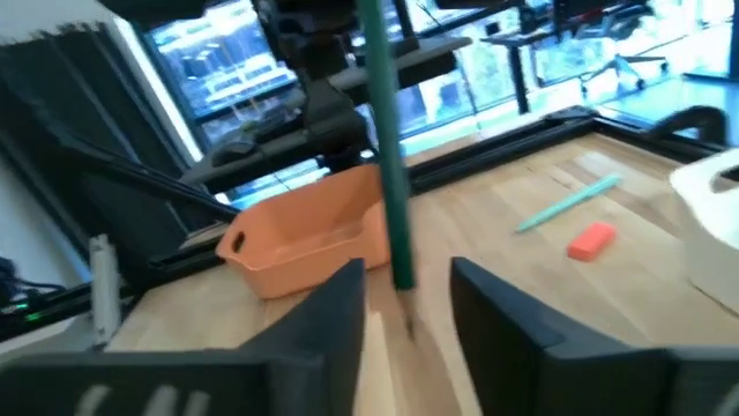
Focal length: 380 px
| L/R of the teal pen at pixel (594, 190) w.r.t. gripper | right |
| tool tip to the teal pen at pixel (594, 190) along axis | 304 millimetres |
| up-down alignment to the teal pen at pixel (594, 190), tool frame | down 72 millimetres |
